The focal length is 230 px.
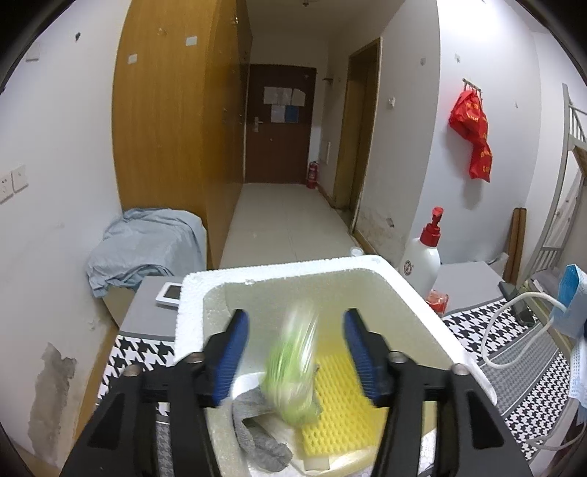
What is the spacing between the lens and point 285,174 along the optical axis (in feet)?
11.818

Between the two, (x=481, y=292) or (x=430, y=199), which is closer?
(x=481, y=292)

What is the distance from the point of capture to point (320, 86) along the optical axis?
2834 millimetres

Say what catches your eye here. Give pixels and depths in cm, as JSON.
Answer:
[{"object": "yellow sponge", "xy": [338, 400], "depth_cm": 19.3}, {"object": "white foam box", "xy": [433, 323], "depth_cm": 13.6}]

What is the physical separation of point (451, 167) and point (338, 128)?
1.800 meters

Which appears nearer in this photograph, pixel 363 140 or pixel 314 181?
pixel 363 140

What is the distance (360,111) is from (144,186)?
92.71 inches

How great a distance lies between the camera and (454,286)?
42.9 centimetres

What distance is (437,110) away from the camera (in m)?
0.904

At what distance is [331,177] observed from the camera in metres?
2.859

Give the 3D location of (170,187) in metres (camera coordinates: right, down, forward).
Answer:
(-0.702, -0.380, 1.092)

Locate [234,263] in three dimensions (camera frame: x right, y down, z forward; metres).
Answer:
(-0.471, 0.063, 1.730)

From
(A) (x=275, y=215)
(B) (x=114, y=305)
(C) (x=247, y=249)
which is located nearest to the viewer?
(B) (x=114, y=305)

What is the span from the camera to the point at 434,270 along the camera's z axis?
26.5 centimetres

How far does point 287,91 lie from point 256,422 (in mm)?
3809

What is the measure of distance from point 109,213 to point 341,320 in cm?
137.5

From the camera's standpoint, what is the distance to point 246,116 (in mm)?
3002

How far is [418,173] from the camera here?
120.0 cm
